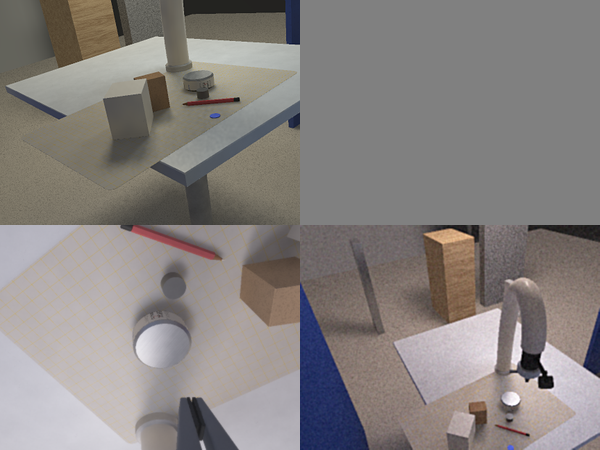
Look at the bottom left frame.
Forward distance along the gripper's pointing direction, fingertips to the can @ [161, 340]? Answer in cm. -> Around 22.4 centimetres.
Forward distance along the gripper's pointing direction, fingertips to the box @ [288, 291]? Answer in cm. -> Around 17.2 centimetres.
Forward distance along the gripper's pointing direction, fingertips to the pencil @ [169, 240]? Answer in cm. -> Around 24.3 centimetres.
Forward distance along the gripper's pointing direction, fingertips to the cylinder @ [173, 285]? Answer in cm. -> Around 23.5 centimetres.
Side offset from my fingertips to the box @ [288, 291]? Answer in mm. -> 146 millimetres to the right.
